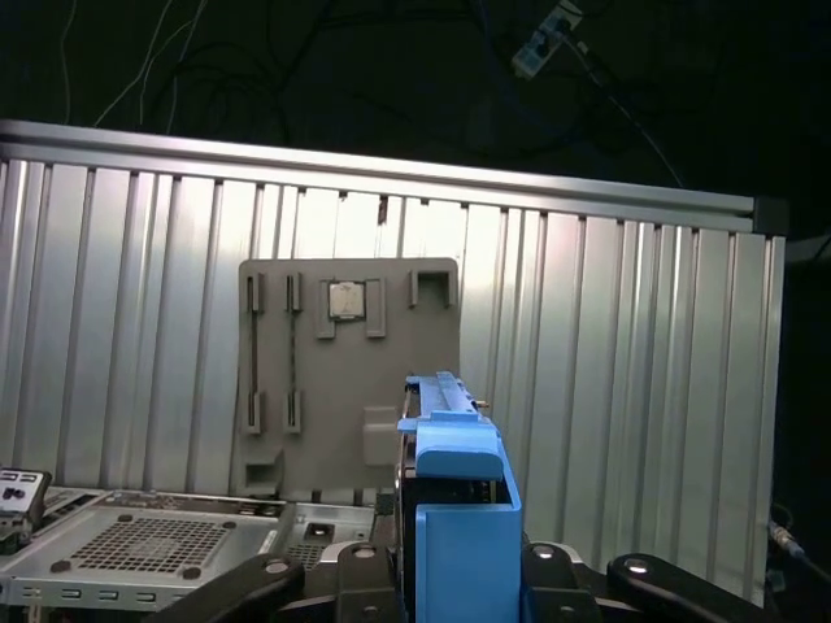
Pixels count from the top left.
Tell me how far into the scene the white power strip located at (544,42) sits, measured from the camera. 137.2 centimetres
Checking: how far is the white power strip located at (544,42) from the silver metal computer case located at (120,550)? 147.2 centimetres
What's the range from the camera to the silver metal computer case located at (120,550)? 35.2 centimetres
